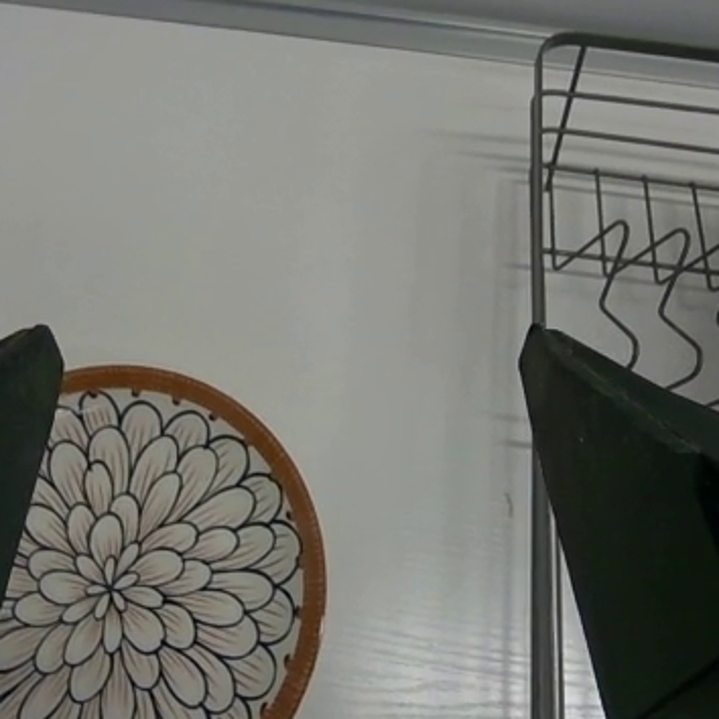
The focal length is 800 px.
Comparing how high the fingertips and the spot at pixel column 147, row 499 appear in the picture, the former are higher.
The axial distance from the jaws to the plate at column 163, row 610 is 0.029 m.
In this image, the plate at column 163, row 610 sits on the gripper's left.
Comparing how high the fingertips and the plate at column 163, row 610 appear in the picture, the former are higher.
